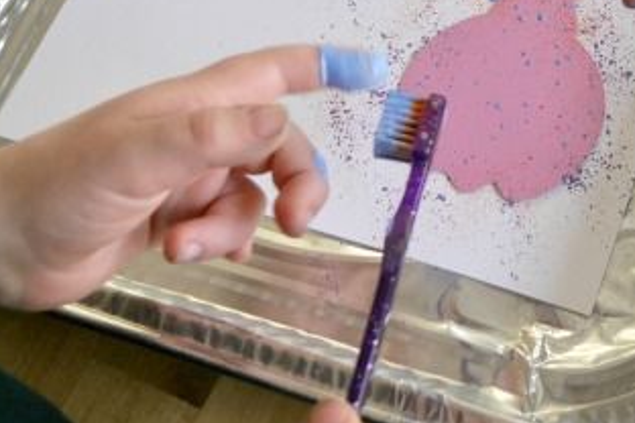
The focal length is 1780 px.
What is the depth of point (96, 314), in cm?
73.5
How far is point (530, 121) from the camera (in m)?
0.794
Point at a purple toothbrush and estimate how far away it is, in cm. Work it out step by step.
Location: (401, 147)
Endpoints: (357, 407), (418, 98)
Span in the image = √((418 - 357)² + (407 - 98)²) = 315 px
Real span ≈ 12.3 cm
Depth = focal length · real span / span in the image = 1780 · 12.3 / 315 = 69.5 cm
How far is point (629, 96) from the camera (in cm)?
79.7
